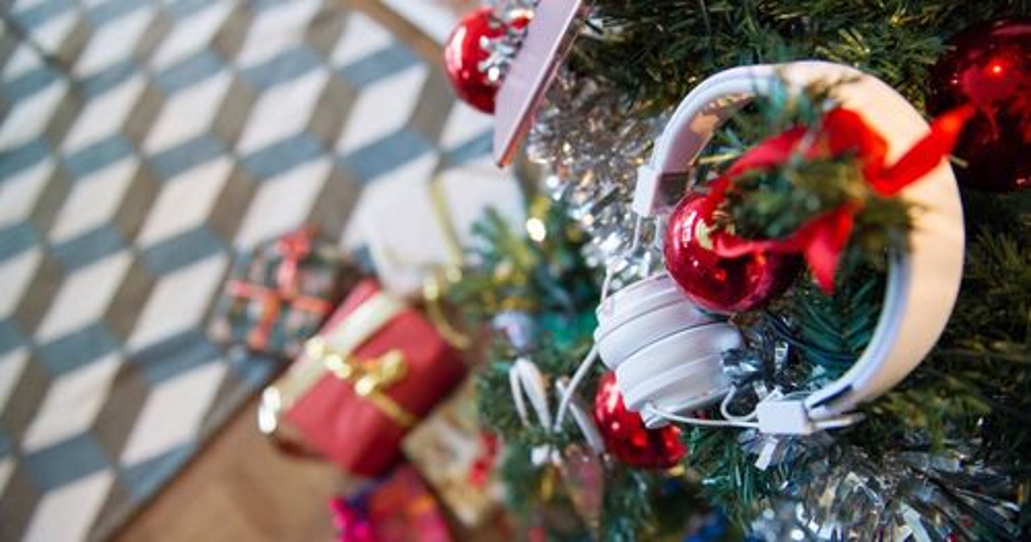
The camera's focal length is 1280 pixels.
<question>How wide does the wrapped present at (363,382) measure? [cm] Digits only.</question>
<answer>18.1</answer>
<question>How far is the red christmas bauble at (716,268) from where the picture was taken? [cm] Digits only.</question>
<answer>57.3</answer>
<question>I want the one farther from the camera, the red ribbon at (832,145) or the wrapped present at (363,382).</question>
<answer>wrapped present</answer>
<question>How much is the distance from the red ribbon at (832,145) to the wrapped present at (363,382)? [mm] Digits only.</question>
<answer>830</answer>
